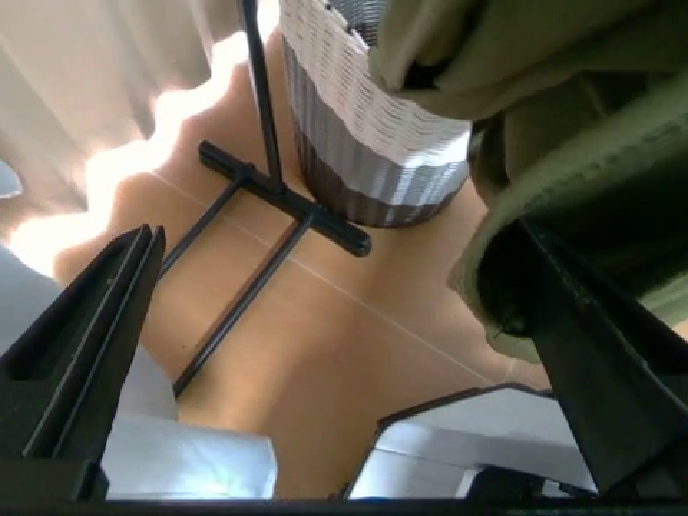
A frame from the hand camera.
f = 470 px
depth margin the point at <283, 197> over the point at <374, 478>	43.7cm.
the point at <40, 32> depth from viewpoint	55.4cm.
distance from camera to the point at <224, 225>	85.8cm.
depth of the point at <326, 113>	68.2cm.
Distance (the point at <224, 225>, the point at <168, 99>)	24.5cm.
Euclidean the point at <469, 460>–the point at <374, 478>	9.3cm.
